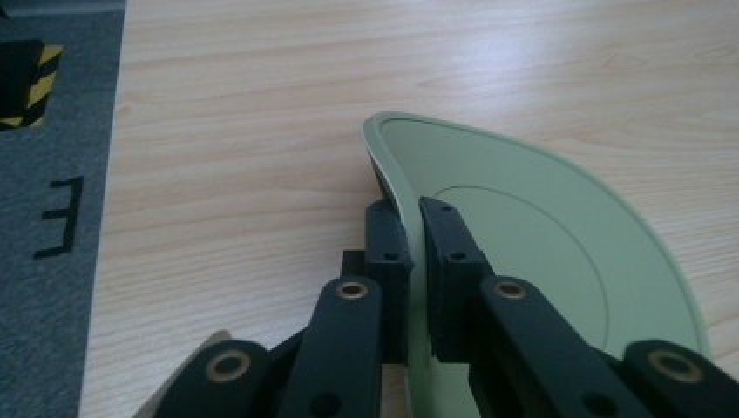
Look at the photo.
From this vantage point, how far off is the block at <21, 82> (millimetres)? 1201 millimetres.
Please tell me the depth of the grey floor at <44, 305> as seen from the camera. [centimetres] 85.4 centimetres.
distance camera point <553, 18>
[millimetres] 265 millimetres.
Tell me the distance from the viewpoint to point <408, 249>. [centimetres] 8.6 centimetres.
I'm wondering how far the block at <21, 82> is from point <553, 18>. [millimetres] 1578 millimetres.
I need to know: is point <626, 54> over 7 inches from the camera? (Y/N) Y.
